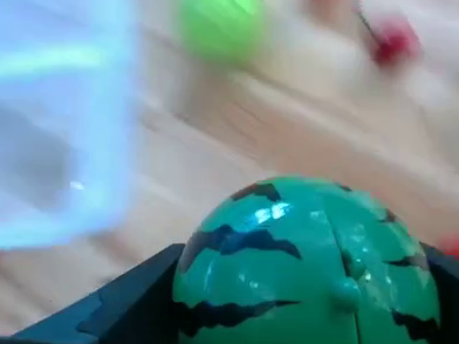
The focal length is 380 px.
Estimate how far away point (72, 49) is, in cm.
25.0
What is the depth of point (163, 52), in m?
0.240
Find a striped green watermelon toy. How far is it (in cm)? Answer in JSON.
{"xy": [308, 305], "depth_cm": 6.7}
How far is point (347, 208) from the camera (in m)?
0.077
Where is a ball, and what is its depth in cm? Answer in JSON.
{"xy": [223, 8], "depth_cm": 19.8}
